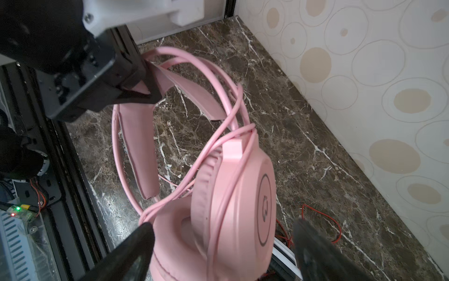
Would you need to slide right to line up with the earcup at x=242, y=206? yep
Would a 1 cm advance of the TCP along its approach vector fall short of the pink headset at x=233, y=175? yep
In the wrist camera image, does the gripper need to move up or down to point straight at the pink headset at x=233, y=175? up
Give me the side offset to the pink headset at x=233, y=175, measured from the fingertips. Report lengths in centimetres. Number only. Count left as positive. -0.8
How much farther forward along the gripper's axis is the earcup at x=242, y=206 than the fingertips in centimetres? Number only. 1.0
